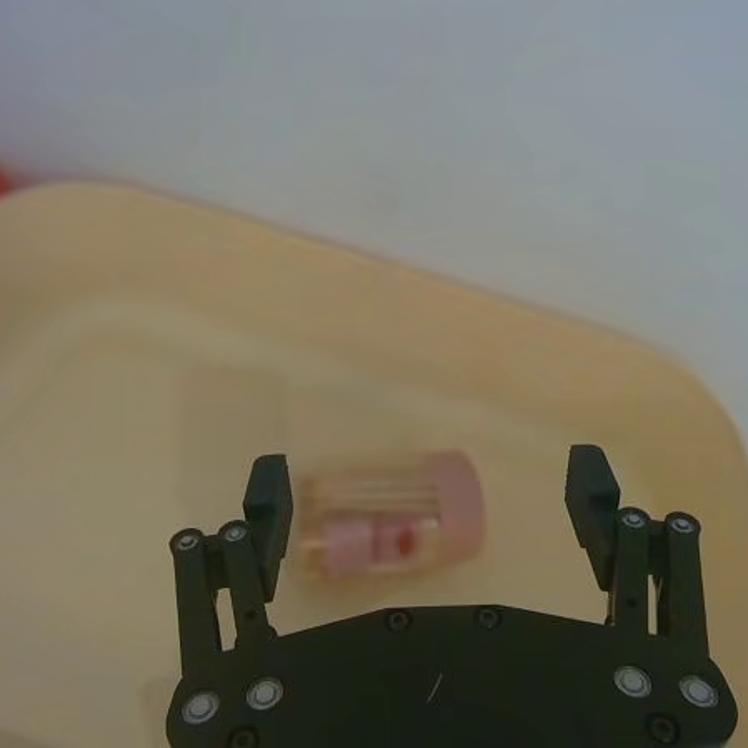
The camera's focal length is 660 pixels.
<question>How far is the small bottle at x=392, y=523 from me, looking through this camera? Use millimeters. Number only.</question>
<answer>279</answer>
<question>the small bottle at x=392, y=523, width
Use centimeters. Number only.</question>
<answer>4.9</answer>
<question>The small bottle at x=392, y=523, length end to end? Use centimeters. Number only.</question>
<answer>8.5</answer>
